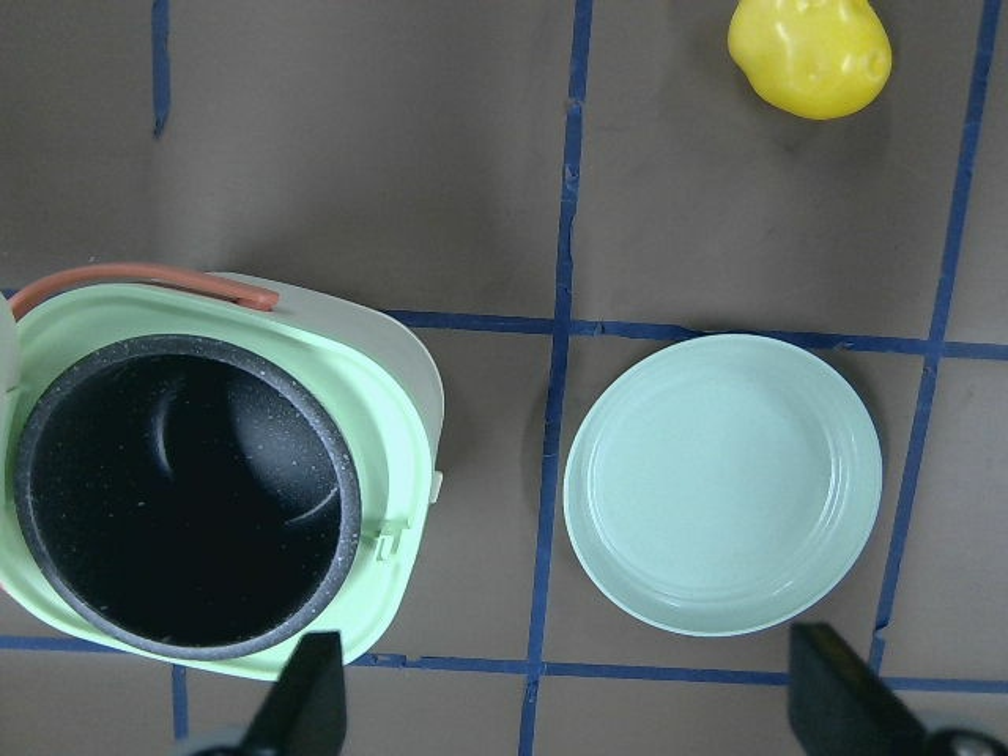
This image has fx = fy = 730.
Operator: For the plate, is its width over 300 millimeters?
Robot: No
